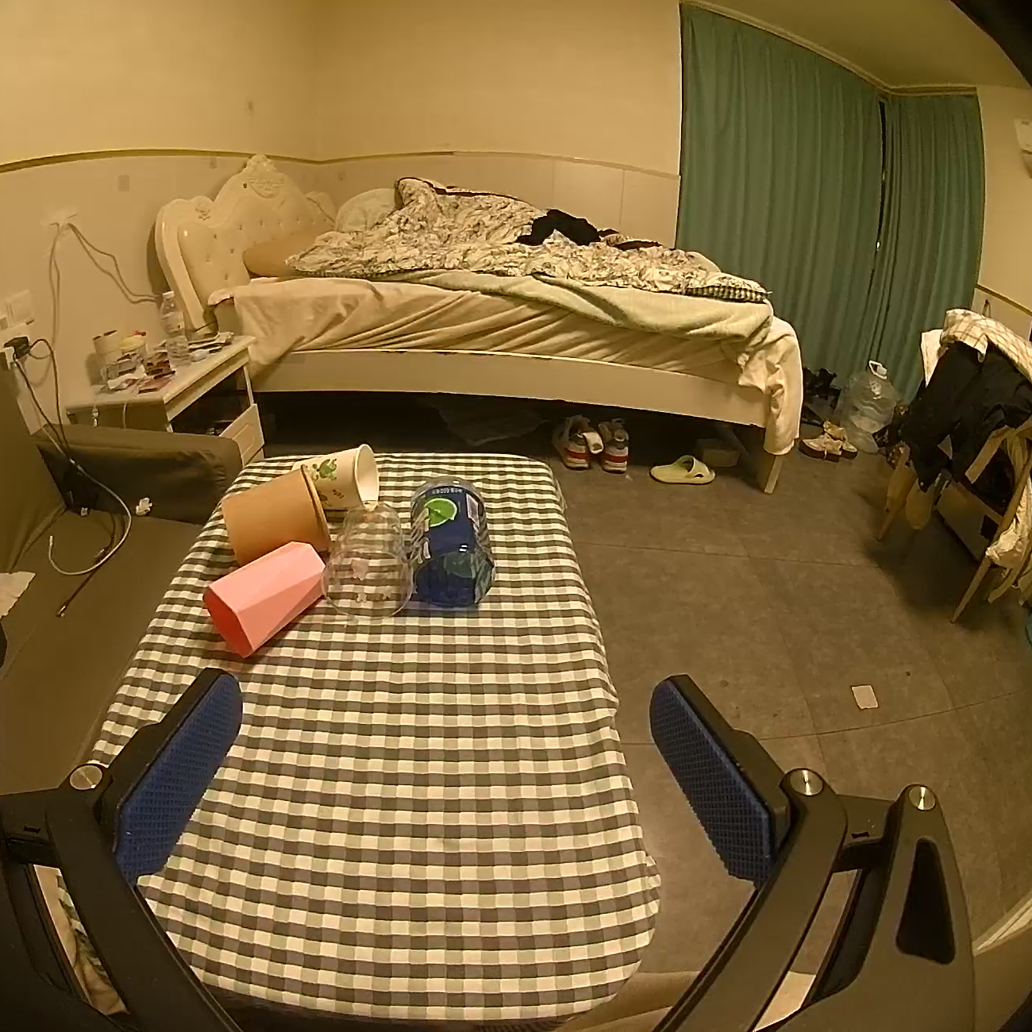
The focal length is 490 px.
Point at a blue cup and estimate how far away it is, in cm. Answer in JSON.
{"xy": [454, 544], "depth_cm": 39.2}
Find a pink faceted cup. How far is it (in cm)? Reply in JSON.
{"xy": [263, 596], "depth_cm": 35.5}
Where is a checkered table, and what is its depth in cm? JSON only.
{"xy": [387, 755], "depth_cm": 30.9}
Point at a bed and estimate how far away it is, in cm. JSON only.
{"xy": [498, 310], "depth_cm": 131.6}
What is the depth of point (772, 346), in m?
1.205
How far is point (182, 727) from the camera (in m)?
0.082
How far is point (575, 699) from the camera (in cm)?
34.1
